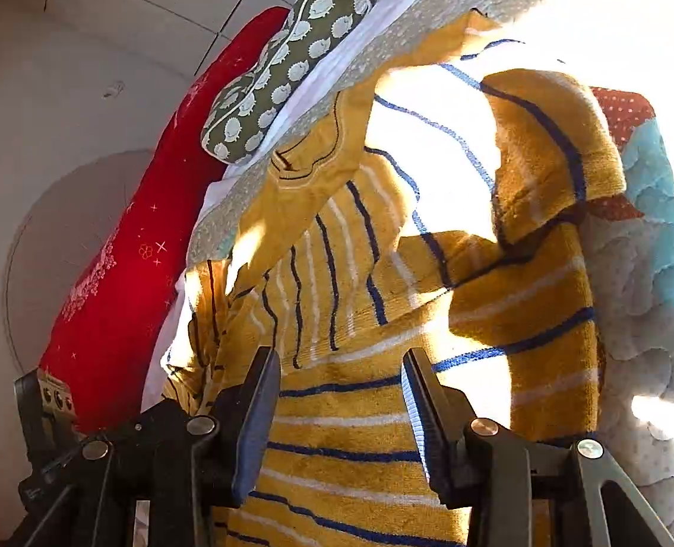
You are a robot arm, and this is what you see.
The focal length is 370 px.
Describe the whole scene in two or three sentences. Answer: A mustard-yellow striped knit top lies spread out on a bed-like surface, partly lit by bright sunlight, with the two dark jaws of a gripper in the foreground. Along the far edge are a long red cushion-like item and a green patterned one, with a tiled floor beyond. Part of a quilted, multicoloured fabric shows on the right.
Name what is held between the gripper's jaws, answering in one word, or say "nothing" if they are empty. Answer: Nothing
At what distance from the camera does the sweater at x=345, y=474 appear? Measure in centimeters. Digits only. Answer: 17
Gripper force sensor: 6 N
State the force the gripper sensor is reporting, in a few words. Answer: 6 N
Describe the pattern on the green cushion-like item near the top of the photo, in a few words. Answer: Rows of small whitish hedgehog-like shapes
